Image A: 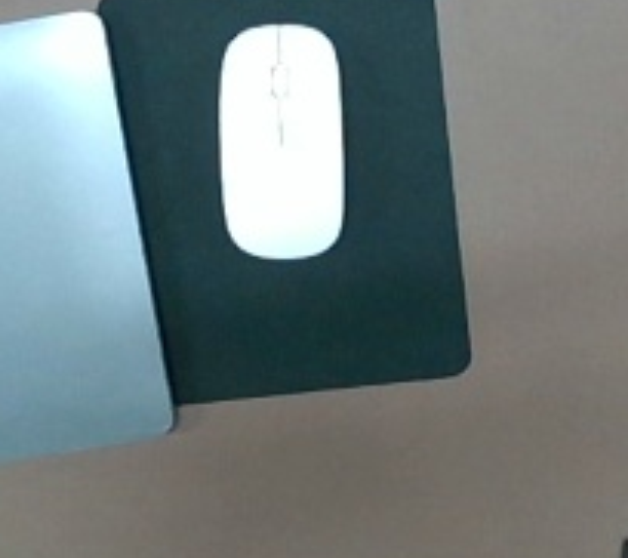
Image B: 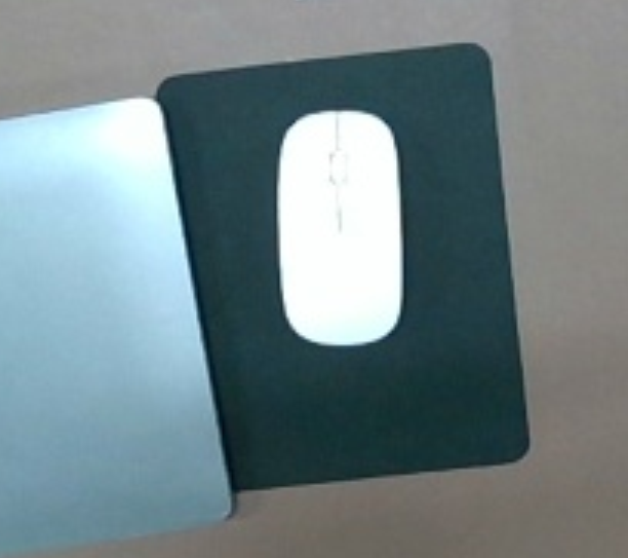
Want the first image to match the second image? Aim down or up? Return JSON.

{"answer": "up"}

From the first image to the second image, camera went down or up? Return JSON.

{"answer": "up"}

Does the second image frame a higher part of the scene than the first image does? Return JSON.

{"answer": "yes"}

